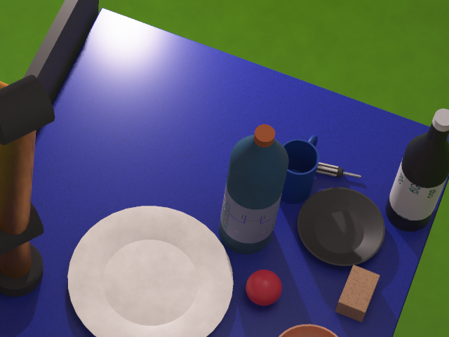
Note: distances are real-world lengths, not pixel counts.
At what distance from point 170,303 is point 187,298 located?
30 millimetres

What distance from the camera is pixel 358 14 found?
3895mm

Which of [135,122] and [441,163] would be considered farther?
[135,122]

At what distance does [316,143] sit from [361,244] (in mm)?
183

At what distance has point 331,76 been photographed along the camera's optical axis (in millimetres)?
3799

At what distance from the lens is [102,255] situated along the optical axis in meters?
2.544

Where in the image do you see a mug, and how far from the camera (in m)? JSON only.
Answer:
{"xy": [300, 169], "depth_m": 2.648}

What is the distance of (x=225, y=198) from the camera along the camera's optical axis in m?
2.480

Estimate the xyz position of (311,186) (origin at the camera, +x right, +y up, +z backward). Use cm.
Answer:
(14.3, -2.9, -261.0)

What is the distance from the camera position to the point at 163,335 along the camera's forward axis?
8.144 feet

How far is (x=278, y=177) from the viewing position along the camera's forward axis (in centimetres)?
237.8

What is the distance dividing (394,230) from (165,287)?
1.291 ft

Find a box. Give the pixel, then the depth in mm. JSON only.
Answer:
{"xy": [357, 293], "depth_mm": 2514}

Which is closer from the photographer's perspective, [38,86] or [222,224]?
[38,86]

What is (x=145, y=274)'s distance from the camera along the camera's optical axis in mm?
2538

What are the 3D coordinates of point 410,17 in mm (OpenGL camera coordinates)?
(456, 370, -3903)

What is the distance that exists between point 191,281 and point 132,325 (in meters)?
0.122

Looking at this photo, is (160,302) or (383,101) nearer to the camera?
(160,302)

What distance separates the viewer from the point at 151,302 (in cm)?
251.6
